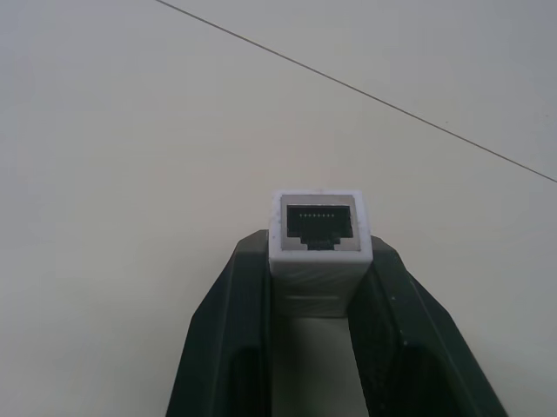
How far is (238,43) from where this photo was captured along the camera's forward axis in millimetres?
166

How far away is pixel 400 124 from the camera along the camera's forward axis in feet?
0.464

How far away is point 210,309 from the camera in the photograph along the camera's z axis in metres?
0.063

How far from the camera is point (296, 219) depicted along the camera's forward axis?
0.239ft

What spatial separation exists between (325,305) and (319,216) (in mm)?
25

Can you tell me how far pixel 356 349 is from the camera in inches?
3.02

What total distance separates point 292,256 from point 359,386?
38 millimetres

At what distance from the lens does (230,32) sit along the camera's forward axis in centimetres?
17.0

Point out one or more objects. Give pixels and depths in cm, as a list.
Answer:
- white coupler [319, 228]: 7.3 cm

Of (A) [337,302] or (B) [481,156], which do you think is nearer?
(A) [337,302]

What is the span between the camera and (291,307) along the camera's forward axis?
0.274 ft

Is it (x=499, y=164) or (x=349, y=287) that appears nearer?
(x=349, y=287)

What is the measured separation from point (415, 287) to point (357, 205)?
0.068ft

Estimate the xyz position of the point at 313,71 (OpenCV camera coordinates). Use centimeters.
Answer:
(1.6, -6.4, 15.9)

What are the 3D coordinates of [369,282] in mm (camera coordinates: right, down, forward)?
(19, 15, 70)

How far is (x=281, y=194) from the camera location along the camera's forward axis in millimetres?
76

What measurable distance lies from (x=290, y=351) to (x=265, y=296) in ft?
0.088
